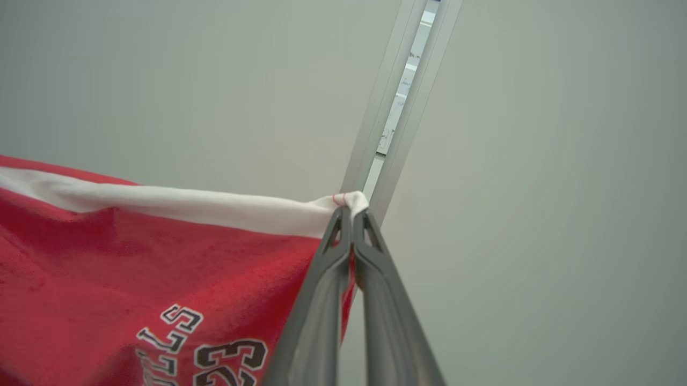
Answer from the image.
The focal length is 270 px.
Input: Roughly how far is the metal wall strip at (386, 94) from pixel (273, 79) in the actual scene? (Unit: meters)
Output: about 0.201 m
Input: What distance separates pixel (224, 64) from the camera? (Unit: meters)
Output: about 0.474 m
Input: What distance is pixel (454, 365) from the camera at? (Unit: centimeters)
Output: about 46.4 cm
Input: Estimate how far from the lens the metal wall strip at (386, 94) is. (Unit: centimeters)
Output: about 45.1 cm
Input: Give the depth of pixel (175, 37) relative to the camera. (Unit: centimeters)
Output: about 47.7 cm
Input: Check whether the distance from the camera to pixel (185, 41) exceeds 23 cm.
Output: yes
